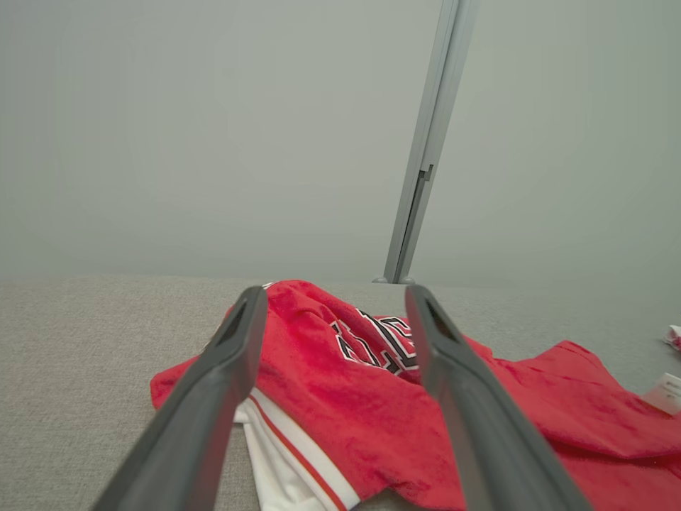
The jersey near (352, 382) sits 21.6 cm from the camera.
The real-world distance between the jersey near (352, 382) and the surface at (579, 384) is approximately 20.7 cm.
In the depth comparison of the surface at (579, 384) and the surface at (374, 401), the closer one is the surface at (374, 401).
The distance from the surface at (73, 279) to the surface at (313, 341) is 34.9 cm.
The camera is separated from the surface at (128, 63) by 55.4 cm.
